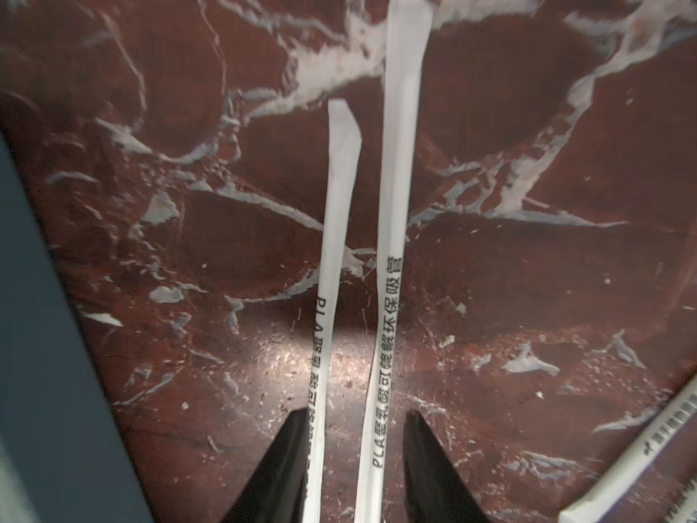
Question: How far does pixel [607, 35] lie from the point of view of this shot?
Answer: Estimated at 10.7 centimetres.

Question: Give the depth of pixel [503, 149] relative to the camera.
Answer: Pixel [503, 149] sits about 11.4 centimetres away.

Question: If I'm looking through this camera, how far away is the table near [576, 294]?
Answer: Somewhere near 12.6 centimetres.

